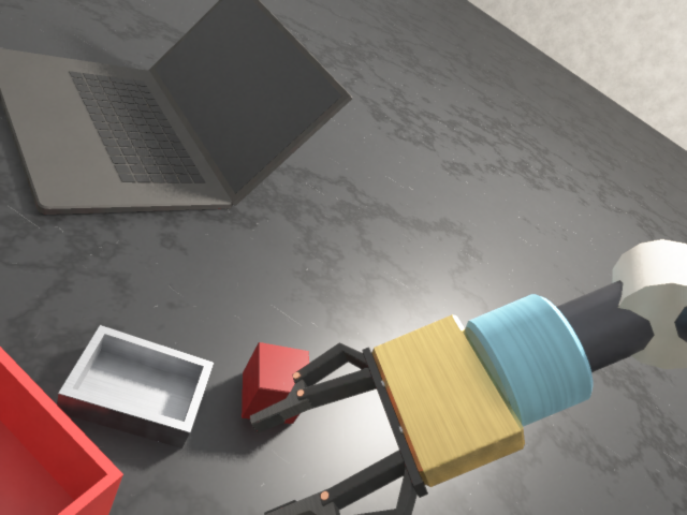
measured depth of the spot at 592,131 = 2177mm
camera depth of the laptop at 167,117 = 780mm
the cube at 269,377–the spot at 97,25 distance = 809mm
